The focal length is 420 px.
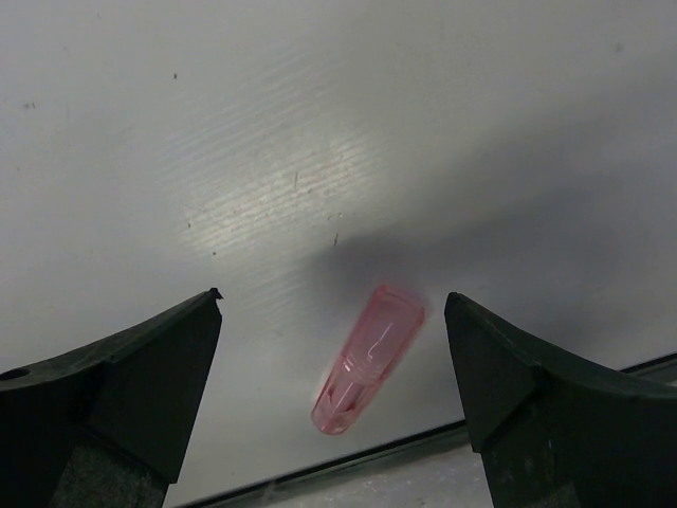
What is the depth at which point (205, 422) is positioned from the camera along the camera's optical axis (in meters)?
0.23

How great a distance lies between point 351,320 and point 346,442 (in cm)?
7.0

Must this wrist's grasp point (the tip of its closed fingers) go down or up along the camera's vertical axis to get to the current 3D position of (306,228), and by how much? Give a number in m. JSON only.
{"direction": "up", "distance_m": 0.030}

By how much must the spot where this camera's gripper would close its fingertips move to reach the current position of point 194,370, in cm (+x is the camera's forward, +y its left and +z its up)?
(-2.4, 4.1, -1.7)

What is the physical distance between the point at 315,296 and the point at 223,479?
126mm

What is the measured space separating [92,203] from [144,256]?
40 millimetres

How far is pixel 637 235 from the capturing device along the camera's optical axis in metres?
0.18

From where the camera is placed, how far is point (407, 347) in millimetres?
203

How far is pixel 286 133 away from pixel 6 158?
16.1cm

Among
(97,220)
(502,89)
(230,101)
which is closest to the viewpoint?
(502,89)

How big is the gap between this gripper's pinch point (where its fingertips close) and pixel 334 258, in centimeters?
6.0

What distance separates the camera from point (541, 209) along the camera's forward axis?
0.19 meters

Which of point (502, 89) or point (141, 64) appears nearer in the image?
point (502, 89)

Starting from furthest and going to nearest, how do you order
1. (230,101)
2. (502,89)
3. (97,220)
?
(97,220)
(230,101)
(502,89)

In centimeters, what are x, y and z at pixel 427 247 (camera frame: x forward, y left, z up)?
(19.9, -3.8, 0.2)

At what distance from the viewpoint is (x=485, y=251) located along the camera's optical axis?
7.69 inches

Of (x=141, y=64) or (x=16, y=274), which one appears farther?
(x=16, y=274)

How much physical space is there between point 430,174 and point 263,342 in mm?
121

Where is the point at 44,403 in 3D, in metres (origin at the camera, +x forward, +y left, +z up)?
(0.065, 0.048, -0.024)

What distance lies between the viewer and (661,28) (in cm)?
16.9

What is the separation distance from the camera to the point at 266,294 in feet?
0.71

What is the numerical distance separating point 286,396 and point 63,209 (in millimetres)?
160

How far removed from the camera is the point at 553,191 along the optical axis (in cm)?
18.6

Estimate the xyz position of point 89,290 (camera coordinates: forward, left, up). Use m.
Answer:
(0.232, 0.146, -0.022)

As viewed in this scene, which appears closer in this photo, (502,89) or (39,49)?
(502,89)

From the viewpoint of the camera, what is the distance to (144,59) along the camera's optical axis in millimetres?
206

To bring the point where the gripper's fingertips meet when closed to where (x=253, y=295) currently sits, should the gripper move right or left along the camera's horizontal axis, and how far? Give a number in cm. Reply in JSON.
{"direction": "left", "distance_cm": 4.4}
